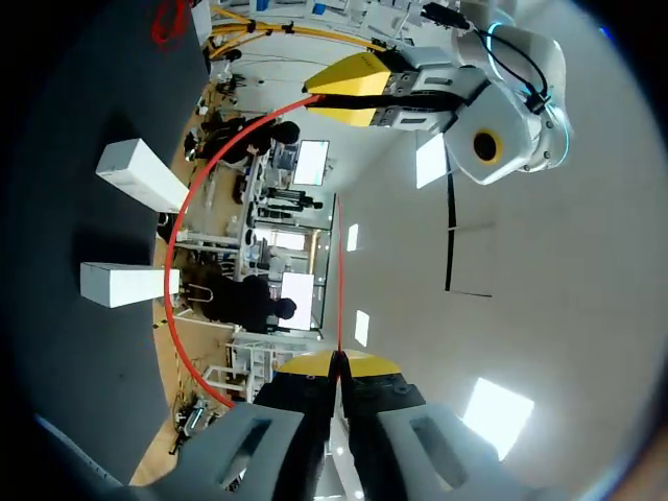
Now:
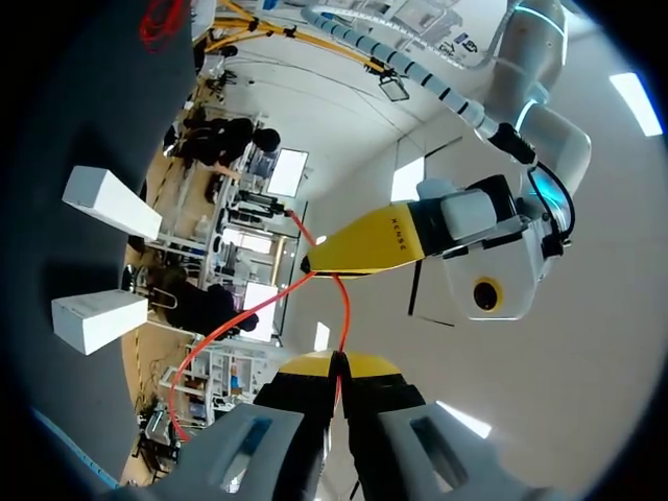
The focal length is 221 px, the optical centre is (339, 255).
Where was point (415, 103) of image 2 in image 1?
hidden
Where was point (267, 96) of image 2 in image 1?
[279, 93]
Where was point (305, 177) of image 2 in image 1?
[330, 168]
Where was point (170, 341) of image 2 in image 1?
[210, 341]
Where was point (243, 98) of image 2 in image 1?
[256, 98]
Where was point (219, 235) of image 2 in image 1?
[250, 228]
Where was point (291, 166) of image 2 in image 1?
[314, 157]
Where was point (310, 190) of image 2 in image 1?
[336, 181]
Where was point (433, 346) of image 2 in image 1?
[472, 319]
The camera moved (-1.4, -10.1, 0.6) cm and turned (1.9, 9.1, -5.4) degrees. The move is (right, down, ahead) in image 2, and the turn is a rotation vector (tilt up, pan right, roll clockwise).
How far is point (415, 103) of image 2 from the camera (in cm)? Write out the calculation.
In image 1: hidden, so can't triangulate
Estimated depth ≈ 204.1 cm
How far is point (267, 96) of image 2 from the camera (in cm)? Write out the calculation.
In image 1: (279, 93)
Lens distortion: too large to triangulate
Estimated depth ≈ 225.9 cm
